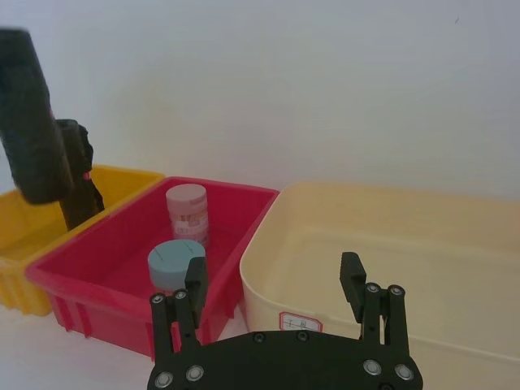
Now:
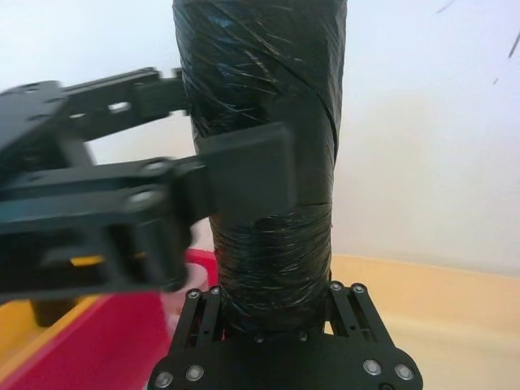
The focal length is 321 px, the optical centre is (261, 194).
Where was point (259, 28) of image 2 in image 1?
out of view
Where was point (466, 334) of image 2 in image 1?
[427, 246]
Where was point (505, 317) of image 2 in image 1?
[460, 230]
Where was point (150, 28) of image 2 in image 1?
out of view
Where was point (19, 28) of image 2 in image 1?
out of view
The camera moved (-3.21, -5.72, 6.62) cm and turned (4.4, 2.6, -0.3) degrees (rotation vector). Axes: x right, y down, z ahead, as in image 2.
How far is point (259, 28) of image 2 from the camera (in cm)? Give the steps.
Same point in image 1: out of view, so can't triangulate
Estimated depth ≈ 7.8 cm
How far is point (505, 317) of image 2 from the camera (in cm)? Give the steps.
Same point in image 1: (460, 230)
Lens distortion: small
Without the rotation = (460, 230) rotated by (-4.4, -2.6, 0.3) degrees = (442, 255)
Parallax in x = 442 − 505 = -63 px
Pixels from centre = 442 − 261 = 181 px
Depth = (focal length × move right − pixels from centre × move ahead) / parallax = (321 × (-3.21) − 181 × 6.62) / (-63) = (-1030.41 − 1198.22) / (-63) = -2228.63 / (-63) = 35.4 cm
